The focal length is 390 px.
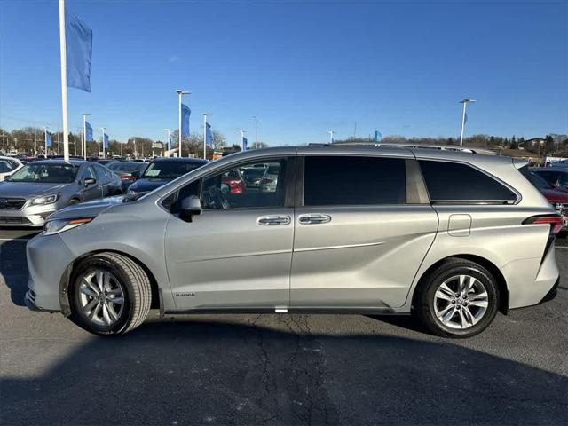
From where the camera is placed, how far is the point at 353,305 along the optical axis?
12.1 ft

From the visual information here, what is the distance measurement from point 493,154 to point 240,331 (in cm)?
321

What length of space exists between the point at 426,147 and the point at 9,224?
819 centimetres

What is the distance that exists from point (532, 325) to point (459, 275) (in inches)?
50.5

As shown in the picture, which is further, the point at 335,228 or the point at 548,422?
the point at 335,228

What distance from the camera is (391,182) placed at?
377cm

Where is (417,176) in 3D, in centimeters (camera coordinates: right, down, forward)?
(130, -36, 378)

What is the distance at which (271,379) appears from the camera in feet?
10.1

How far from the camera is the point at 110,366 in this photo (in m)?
3.22

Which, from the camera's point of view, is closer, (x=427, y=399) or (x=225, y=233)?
(x=427, y=399)

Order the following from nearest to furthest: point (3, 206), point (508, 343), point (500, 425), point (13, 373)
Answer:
point (500, 425) < point (13, 373) < point (508, 343) < point (3, 206)

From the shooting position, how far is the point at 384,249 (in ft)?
11.9

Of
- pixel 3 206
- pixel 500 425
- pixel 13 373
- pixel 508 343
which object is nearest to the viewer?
pixel 500 425

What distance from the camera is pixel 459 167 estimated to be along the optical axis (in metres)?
3.82

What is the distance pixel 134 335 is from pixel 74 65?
13191 millimetres

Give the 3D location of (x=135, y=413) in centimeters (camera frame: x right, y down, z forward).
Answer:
(-101, 137, 265)

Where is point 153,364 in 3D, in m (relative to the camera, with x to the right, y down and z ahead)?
(-1.09, 1.27, 3.27)

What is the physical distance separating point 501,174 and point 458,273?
3.52ft

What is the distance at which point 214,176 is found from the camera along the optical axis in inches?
148

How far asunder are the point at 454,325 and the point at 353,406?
161 cm

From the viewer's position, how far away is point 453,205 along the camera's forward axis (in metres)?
3.72

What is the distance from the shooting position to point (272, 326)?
4.05 m

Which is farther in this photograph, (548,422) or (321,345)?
(321,345)
